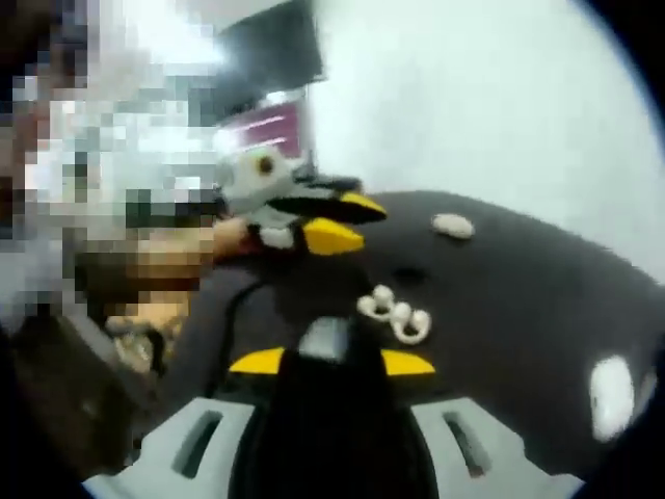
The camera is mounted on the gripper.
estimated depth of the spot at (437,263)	0.226 metres.
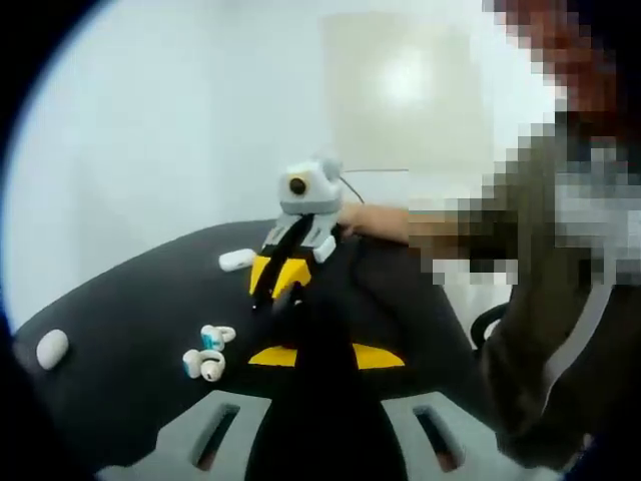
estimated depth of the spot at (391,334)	0.141 metres.
